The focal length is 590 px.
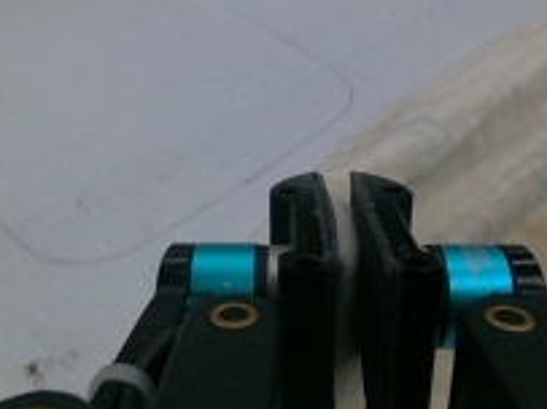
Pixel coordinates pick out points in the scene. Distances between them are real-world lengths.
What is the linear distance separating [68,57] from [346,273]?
19.8 cm

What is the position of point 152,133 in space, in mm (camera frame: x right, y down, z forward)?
(-44, -26, 213)

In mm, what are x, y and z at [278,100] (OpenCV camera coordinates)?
(2, -41, 231)

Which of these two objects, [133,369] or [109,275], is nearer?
[133,369]

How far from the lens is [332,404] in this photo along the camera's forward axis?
81 mm

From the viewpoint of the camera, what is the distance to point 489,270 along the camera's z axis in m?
0.079

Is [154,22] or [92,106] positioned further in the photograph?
[154,22]

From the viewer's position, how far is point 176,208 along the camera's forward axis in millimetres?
188

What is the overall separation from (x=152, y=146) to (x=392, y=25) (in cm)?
14.0

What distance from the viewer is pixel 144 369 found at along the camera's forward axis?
0.225ft

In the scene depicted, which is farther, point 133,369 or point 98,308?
point 98,308

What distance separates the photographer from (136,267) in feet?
0.559

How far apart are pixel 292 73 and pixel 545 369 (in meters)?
0.199

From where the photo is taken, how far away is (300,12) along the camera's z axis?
0.284 m

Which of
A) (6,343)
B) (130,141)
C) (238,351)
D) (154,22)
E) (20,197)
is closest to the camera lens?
(238,351)

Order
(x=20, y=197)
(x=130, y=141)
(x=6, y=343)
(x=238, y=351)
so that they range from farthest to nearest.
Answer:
(x=130, y=141), (x=20, y=197), (x=6, y=343), (x=238, y=351)

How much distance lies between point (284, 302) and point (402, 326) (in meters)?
0.016

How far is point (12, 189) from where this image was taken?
0.625 ft

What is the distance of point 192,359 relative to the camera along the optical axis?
2.44 inches

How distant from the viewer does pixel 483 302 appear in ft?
0.238

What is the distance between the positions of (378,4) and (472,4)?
5.1 cm

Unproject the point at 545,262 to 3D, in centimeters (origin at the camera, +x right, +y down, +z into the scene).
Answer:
(8.2, 1.7, 17.5)

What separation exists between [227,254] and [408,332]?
0.027 metres
